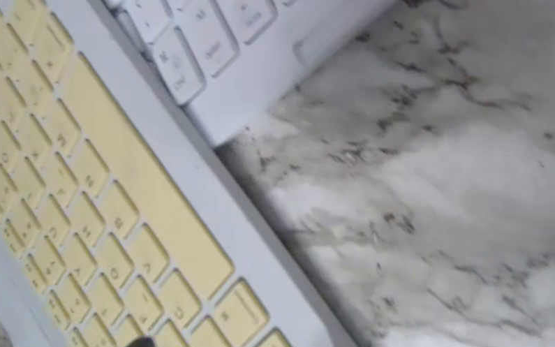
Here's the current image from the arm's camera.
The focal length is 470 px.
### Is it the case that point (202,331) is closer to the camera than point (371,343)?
No.

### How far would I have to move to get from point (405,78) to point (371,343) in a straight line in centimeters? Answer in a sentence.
A straight line from point (405,78) to point (371,343) would be 6.7 cm long.

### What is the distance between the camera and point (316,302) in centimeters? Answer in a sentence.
Point (316,302) appears at a camera distance of 13.5 cm.

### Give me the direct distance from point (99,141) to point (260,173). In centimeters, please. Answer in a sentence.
The vector from point (99,141) to point (260,173) has a length of 6.4 cm.

